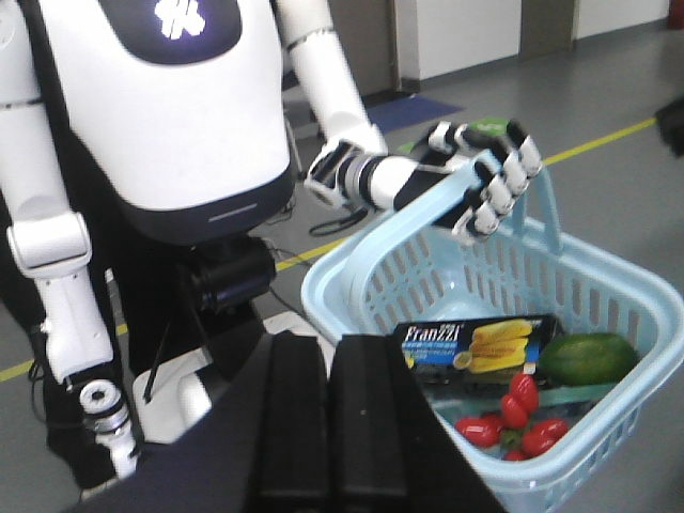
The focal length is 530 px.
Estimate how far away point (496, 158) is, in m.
0.433
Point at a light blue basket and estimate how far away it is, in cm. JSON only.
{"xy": [599, 280], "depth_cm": 46.6}
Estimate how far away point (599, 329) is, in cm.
50.2
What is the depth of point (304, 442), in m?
0.083
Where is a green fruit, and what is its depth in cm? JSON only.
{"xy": [587, 358], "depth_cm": 46.7}
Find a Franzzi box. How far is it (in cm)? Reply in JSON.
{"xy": [476, 344], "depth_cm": 54.2}
